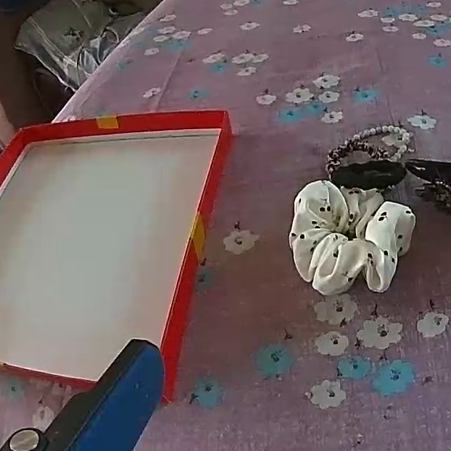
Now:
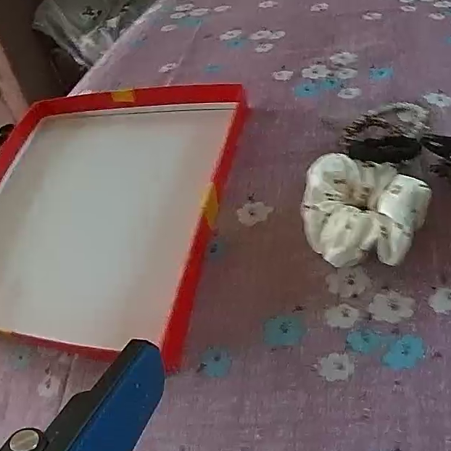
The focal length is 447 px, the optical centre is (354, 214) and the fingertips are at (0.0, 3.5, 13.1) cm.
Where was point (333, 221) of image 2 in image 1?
[320, 249]
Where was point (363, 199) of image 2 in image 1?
[349, 225]
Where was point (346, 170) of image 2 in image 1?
[331, 197]
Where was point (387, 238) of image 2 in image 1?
[374, 264]
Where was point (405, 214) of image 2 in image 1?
[391, 241]
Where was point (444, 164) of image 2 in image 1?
[429, 189]
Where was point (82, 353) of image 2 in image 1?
[75, 385]
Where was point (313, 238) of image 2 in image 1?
[301, 266]
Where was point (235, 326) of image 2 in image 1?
[225, 356]
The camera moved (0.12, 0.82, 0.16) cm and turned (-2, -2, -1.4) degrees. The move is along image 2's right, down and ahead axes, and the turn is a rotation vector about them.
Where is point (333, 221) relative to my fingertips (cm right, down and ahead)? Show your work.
Same point in image 1: (320, 249)
Lens distortion: small
With the camera's turn undone = (320, 249) rotated by (2, 2, 1.4) degrees = (335, 233)
Parallax in y = 233 - 221 = 12 px
Pixels from centre = 233 - 214 = 19 px
Depth = (focal length · move down - pixels from centre · move ahead) / parallax = (447 · 0.82 - 19 · 0.16) / 12 = (366.54 - 3.04) / 12 = 363.5 / 12 = 30.3 cm
Right of the camera = (x - centre x) · depth / focal length = (333 - 354) · 30.3 / 447 = -1.4 cm
Down from the camera = (y - centre y) · depth / focal length = (221 - 214) · 30.3 / 447 = 0.5 cm
From the fingertips = (right, down, depth) - fingertips = (-1.4, 0.5, 30.3) - (0.0, 3.5, 13.1) = (-1.4, -3.0, 17.2) cm
Is that point where the fingertips would close? no
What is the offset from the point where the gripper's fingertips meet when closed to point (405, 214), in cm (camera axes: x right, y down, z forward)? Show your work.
Same point in image 1: (391, 241)
Lens distortion: small
With the camera's turn undone = (391, 241) rotated by (2, 2, 1.4) degrees = (406, 227)
Parallax in y = 227 - 214 = 13 px
Pixels from centre = 227 - 214 = 13 px
Depth = (focal length · move down - pixels from centre · move ahead) / parallax = (447 · 0.82 - 13 · 0.16) / 13 = (366.54 - 2.08) / 13 = 364.46 / 13 = 28.0 cm
Right of the camera = (x - centre x) · depth / focal length = (405 - 354) · 28.0 / 447 = 3.2 cm
Down from the camera = (y - centre y) · depth / focal length = (214 - 214) · 28.0 / 447 = 0.0 cm
From the fingertips = (right, down, depth) - fingertips = (3.2, 0.0, 28.0) - (0.0, 3.5, 13.1) = (3.2, -3.5, 14.9) cm
Is that point where the fingertips would close? no
